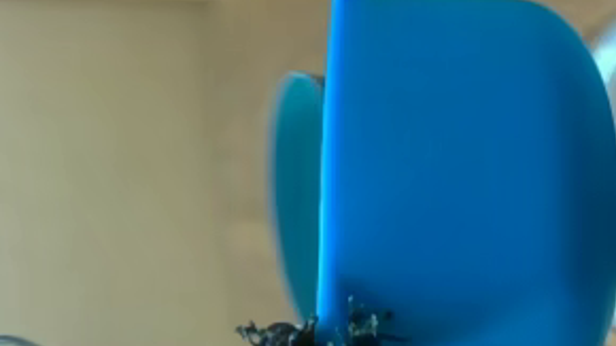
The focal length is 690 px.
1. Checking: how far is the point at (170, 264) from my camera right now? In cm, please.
Roughly 124.6 centimeters.
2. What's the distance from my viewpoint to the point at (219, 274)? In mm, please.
1238 millimeters from the camera.
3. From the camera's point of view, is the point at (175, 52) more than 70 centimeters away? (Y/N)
Y
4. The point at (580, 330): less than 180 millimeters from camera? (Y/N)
Y
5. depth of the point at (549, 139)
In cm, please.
I'd estimate 11.1 centimeters.
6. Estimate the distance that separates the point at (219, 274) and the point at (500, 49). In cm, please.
About 115.4 centimeters.
